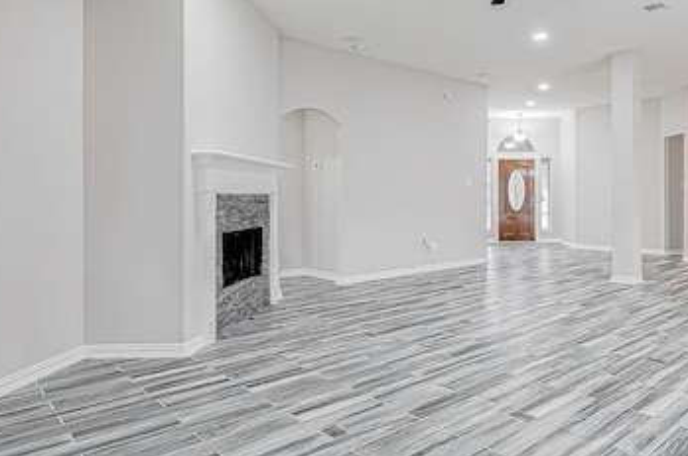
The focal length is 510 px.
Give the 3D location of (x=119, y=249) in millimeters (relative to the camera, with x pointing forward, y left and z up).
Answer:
(4058, 1528, -134)

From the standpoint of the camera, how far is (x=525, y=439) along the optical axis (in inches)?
90.4

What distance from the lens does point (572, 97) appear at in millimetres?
9019

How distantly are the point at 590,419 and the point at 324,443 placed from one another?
129cm

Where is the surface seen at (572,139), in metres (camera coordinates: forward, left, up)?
(10.63, -5.15, 1.99)

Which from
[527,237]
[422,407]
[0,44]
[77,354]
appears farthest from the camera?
[527,237]

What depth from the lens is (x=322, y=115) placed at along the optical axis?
7162mm

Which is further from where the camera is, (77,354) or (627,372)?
(77,354)

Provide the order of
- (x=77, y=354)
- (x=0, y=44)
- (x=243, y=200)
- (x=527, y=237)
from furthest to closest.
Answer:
(x=527, y=237) > (x=243, y=200) > (x=77, y=354) > (x=0, y=44)

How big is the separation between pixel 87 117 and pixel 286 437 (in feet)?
8.99

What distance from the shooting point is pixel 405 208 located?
7446mm

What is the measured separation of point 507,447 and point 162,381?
85.9 inches

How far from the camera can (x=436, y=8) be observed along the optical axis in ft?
16.2

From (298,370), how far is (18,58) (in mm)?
2573

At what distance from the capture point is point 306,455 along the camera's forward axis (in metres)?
2.37

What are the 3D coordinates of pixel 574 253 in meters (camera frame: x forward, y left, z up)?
(9.43, -4.55, -0.51)

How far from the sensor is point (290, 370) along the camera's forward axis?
11.6ft

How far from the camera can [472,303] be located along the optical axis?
5316 millimetres

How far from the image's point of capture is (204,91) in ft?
13.9

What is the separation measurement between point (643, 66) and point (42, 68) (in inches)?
273

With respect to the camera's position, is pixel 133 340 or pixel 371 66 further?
pixel 371 66

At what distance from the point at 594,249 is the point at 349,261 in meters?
5.96

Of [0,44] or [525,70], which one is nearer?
[0,44]
